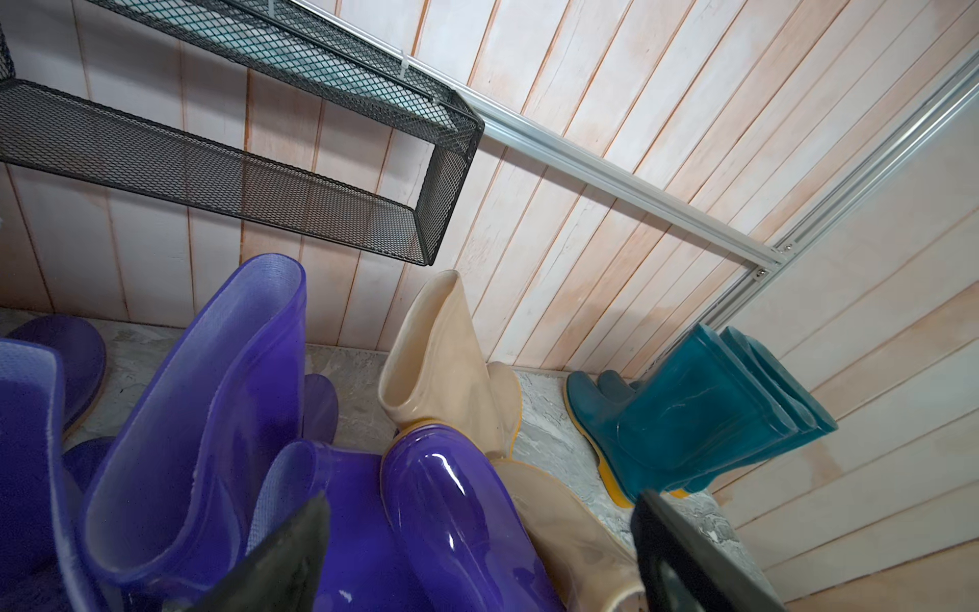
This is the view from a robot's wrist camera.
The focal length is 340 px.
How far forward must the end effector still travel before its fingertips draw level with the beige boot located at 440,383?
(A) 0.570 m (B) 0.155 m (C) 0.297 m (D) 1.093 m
B
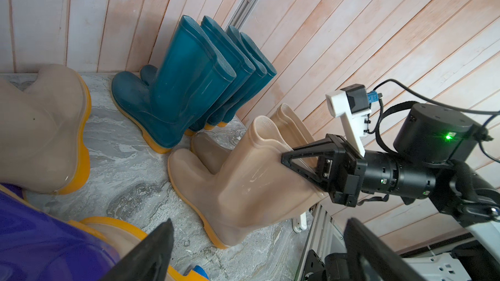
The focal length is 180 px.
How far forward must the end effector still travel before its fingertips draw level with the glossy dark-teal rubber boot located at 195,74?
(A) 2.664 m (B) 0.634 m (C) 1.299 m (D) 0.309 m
D
